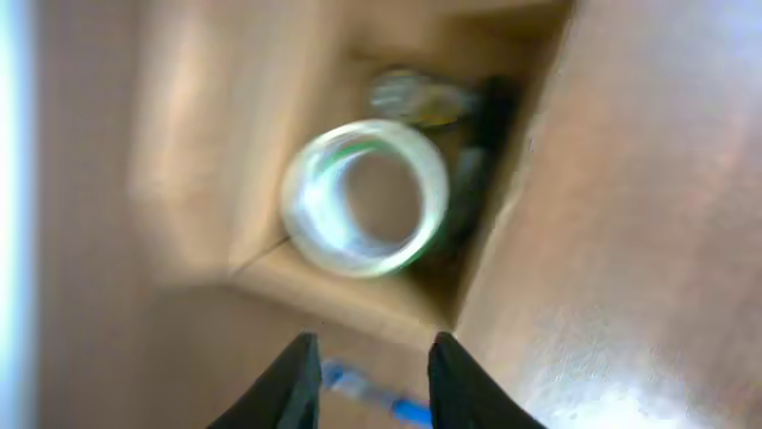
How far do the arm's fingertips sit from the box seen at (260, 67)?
About 27.2 cm straight-line.

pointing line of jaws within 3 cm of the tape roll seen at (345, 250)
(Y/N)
N

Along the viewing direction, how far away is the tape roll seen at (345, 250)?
25.2 cm.

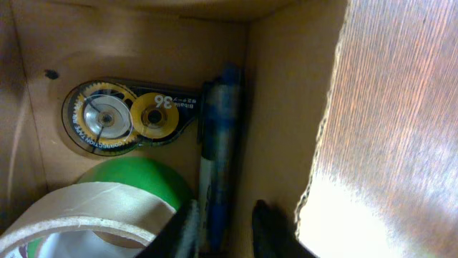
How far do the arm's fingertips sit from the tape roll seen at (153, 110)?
About 8.2 cm straight-line.

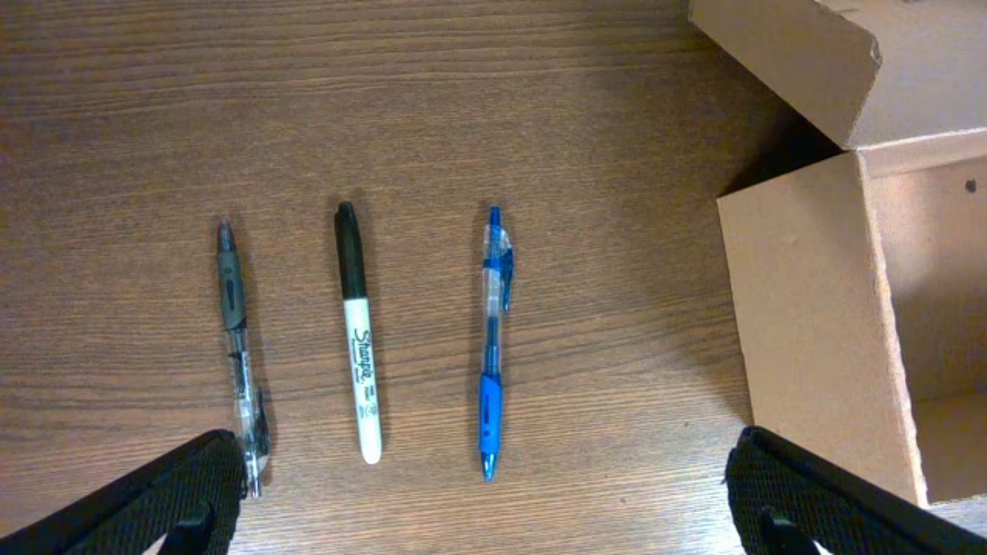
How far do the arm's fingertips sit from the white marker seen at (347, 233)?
About 19.0 cm straight-line.

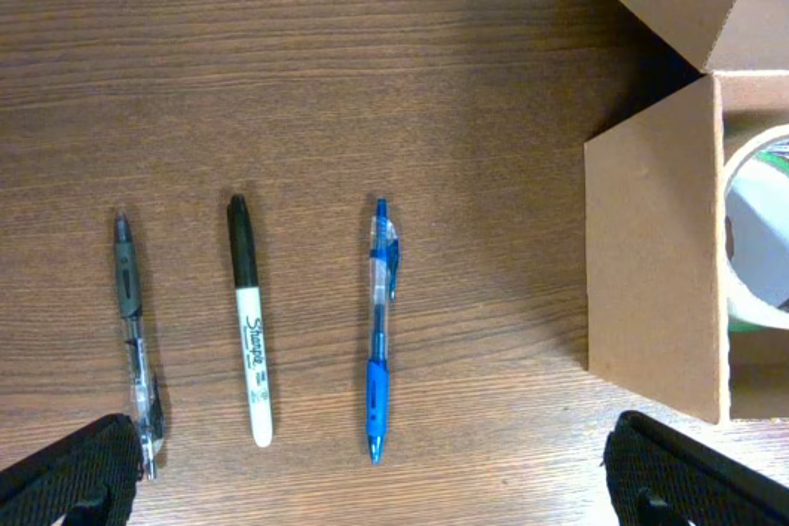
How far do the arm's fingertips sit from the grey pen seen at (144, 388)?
About 21.0 cm straight-line.

